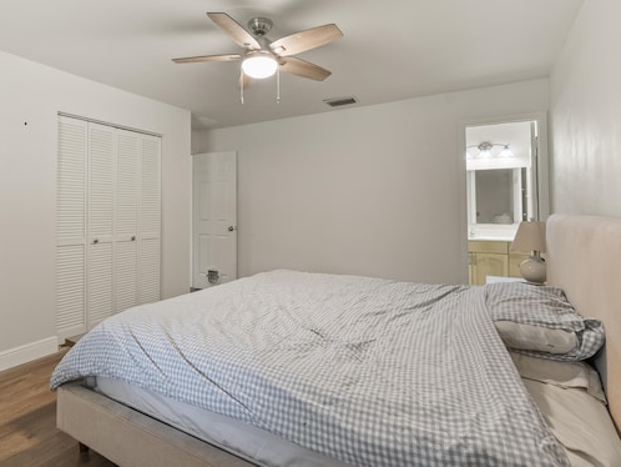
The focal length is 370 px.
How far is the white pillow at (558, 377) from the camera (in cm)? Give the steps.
Opposite edges: (511, 356), (602, 384)
Real size ≈ 36.1 cm
Apparent size = √((602 - 511)² + (384 - 356)²) = 95 px
Distance = focal length · real size / apparent size = 370 · 36.1 / 95 = 140.6 cm
